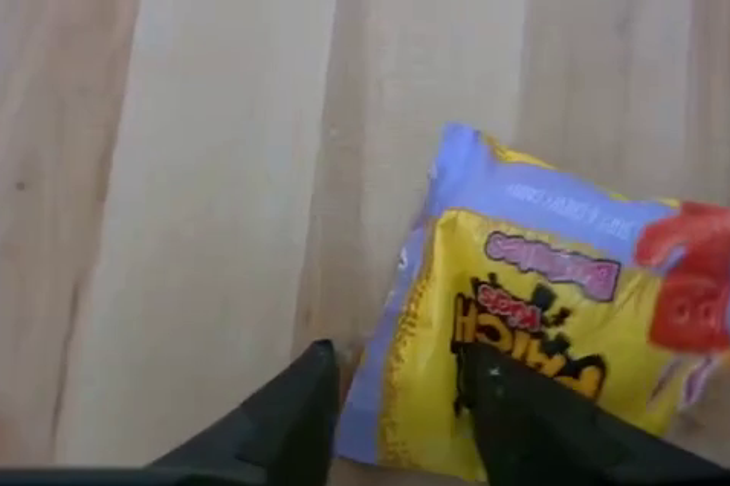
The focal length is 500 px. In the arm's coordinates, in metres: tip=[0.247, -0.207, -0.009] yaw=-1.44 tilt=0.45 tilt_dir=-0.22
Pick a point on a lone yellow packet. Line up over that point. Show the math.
Lone yellow packet: pixel (559, 343)
Going straight down, the gripper lands at: (402, 364)
Offset right in the picture ~ 0.021 m
Offset up in the picture ~ 0.005 m
Picture right, in the arm's axes = (cos(yaw), sin(yaw)) = (cos(-1.44), sin(-1.44)) = (0.130, -0.991)
Picture up, in the arm's axes = (-sin(yaw), cos(yaw)) = (0.991, 0.130)
Move = offset right * picture right + offset up * picture up = 0.021 * (0.130, -0.991) + 0.005 * (0.991, 0.130) = (0.008, -0.020) m
Goal = tip + move = (0.247, -0.207) + (0.008, -0.020) = (0.255, -0.227) m
Length of the move = sqrt(0.008**2 + (-0.020)**2) = 0.022 m
Lined up before the move (within 0.02 m)? 0.022 >= 0.02, so no
